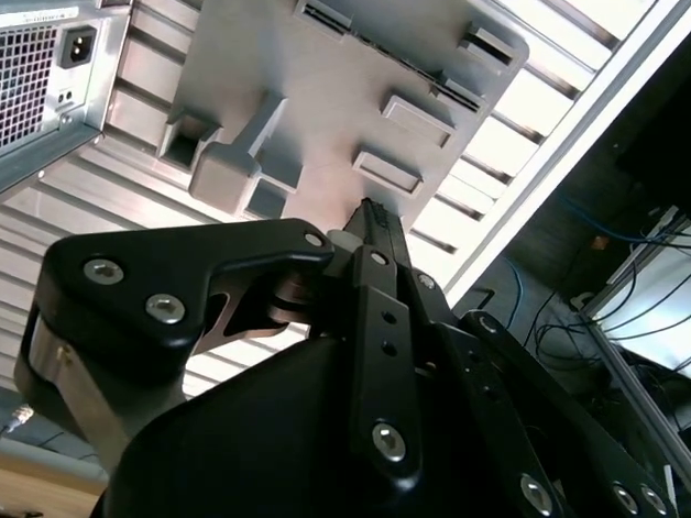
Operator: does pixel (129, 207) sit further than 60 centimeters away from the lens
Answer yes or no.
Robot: No.
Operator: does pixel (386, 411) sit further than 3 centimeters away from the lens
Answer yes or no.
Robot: Yes.
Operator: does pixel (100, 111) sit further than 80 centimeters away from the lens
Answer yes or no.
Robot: No.
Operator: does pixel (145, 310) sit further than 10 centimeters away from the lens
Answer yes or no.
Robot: No.
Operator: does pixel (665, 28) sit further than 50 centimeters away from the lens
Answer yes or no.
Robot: No.
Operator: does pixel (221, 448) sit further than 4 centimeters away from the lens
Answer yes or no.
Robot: Yes.
